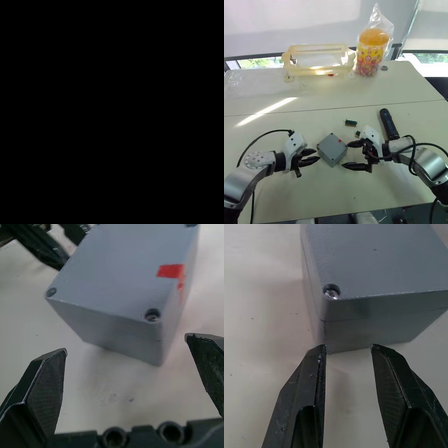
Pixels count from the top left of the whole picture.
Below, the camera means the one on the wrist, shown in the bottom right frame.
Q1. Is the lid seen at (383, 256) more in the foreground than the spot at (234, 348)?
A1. yep

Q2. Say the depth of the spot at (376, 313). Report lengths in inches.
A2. Estimated at 3.6 in.

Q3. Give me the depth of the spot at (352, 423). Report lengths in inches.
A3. Close to 3.8 in.

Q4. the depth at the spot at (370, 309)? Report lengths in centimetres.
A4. Maybe 8.7 cm.

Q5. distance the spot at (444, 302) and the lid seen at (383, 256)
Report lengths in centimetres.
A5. ~3.9 cm

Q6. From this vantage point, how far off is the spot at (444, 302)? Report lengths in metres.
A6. Estimated at 0.095 m.

